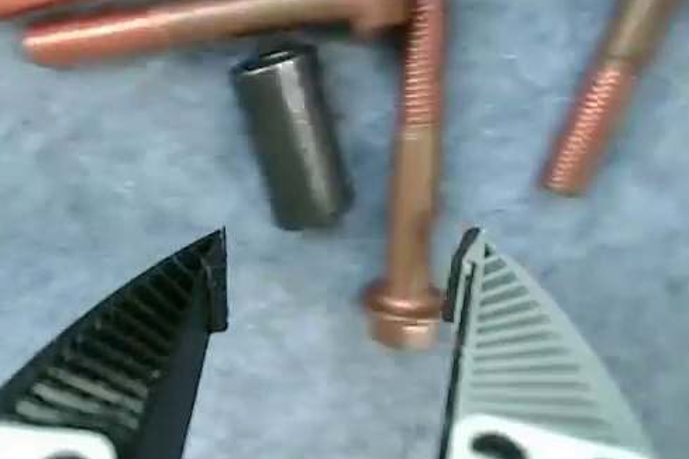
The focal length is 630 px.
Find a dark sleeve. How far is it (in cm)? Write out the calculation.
Position in the image: (295, 137)
Edge pixels: (270, 50), (318, 228)
Size in pixels = √((318 − 270)² + (228 − 50)²) = 184 px
Real size ≈ 3.6 cm
Distance = focal length × real size / size in pixels = 630 × 3.6 / 184 = 12.3 cm
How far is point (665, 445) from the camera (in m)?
0.151
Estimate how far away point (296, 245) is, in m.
0.140
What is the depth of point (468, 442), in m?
0.075
